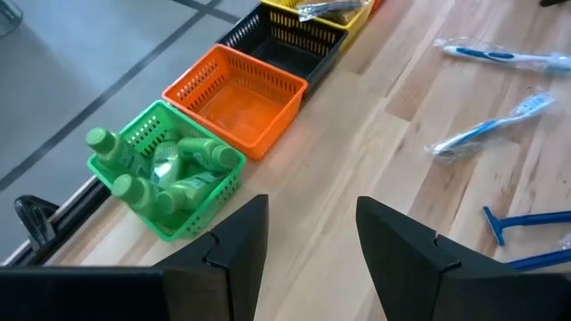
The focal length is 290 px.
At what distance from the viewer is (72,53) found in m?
1.92

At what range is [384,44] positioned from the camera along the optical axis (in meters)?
0.45

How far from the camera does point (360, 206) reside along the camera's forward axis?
102mm

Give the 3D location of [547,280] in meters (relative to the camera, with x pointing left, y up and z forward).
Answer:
(-0.033, -0.015, 0.037)

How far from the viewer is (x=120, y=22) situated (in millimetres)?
2046

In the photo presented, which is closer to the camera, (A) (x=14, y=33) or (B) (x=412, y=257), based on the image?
(B) (x=412, y=257)

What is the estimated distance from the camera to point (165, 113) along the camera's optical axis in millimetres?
365

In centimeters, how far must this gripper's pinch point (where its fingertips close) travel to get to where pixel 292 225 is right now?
22.0

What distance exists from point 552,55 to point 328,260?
1.397ft

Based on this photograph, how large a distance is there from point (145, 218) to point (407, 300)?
10.52 inches

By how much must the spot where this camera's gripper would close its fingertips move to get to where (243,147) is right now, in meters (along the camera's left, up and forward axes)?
(0.059, 0.036, 0.209)

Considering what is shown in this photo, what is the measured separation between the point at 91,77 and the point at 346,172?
2.00 meters

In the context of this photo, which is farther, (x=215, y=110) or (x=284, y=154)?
(x=215, y=110)

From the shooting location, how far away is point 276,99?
40.4cm

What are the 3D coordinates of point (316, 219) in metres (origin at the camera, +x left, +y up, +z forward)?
(-0.032, -0.063, 0.324)

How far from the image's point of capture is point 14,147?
1.55 meters

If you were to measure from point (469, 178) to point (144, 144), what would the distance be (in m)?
0.39

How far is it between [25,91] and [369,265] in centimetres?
239.8

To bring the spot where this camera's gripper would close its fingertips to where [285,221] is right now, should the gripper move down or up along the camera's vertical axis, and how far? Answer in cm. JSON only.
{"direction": "down", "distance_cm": 4.7}

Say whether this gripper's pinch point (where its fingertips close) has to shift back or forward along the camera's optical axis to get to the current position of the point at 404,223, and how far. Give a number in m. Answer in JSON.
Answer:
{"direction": "back", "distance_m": 0.029}

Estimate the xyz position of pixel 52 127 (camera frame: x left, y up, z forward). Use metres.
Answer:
(1.312, 0.197, 1.596)

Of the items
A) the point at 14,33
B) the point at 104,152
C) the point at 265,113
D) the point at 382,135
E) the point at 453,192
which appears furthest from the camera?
the point at 14,33

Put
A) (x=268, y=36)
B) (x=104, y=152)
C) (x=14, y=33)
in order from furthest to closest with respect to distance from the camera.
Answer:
1. (x=14, y=33)
2. (x=268, y=36)
3. (x=104, y=152)

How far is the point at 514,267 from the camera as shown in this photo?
0.27m

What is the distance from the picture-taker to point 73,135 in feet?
5.10

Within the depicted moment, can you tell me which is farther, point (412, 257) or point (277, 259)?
point (277, 259)
